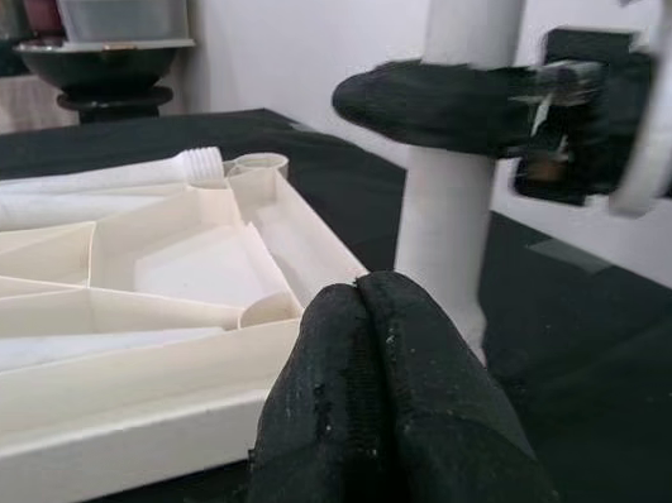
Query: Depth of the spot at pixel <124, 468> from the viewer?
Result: That's 203 mm.
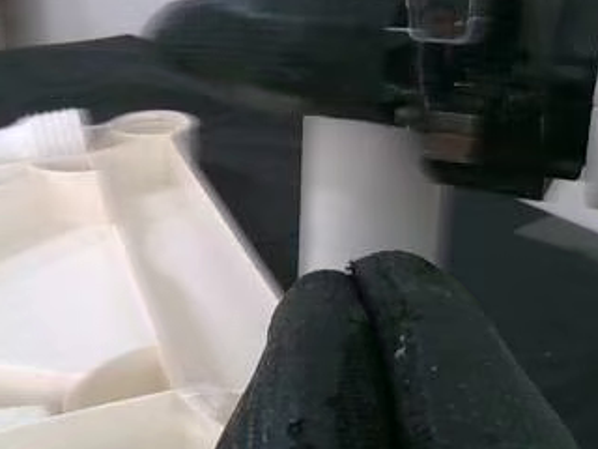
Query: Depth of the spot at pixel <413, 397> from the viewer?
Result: That's 66 mm.
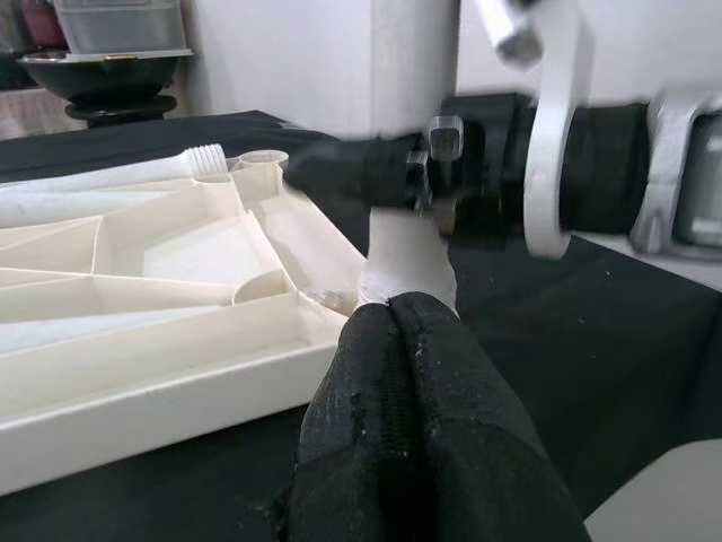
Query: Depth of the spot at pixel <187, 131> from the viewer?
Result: That's 829 mm.
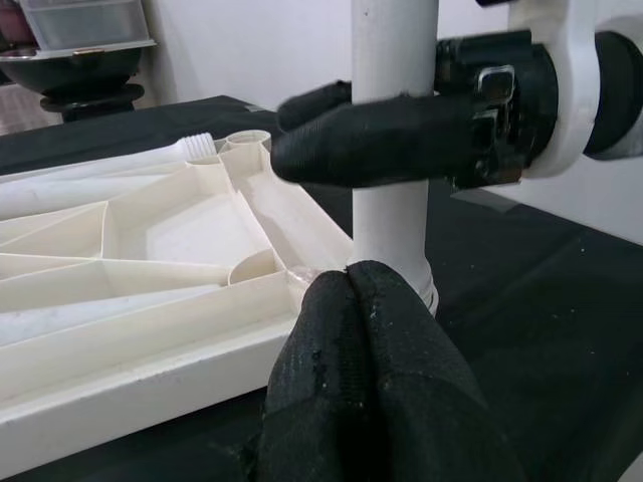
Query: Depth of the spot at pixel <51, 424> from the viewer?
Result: That's 173 mm.
